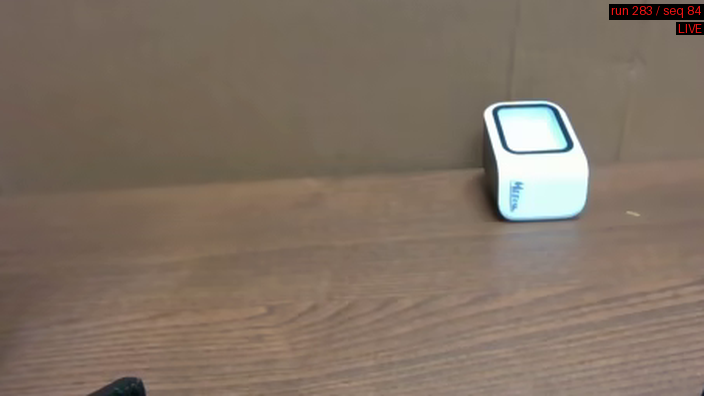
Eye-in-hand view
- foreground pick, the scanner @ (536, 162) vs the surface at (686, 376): The surface at (686, 376)
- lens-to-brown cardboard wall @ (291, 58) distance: 59.4 centimeters
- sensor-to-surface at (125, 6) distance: 58.3 centimeters
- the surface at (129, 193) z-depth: 62.8 centimeters
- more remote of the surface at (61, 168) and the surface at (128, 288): The surface at (61, 168)
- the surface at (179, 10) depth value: 58.0 centimeters
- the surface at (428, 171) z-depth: 63.4 centimeters
